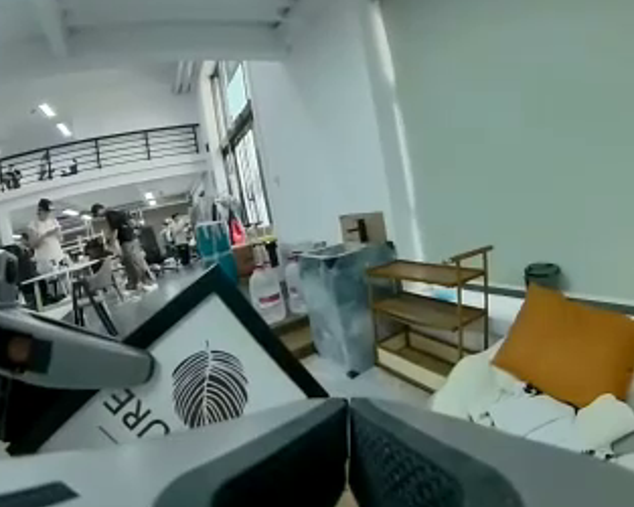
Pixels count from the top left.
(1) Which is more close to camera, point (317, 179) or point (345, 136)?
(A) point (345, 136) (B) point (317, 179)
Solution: (A)
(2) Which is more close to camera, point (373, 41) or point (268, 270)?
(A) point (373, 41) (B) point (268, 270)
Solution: (A)
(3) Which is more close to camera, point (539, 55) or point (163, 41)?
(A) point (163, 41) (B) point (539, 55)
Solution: (B)
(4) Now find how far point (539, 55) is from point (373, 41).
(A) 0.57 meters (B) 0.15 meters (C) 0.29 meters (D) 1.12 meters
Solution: (D)
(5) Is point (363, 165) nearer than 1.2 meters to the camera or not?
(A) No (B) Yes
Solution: (A)
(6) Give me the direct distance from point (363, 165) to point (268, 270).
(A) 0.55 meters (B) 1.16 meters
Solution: (B)
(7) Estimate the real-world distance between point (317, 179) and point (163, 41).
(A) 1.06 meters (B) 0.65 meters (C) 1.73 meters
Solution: (C)
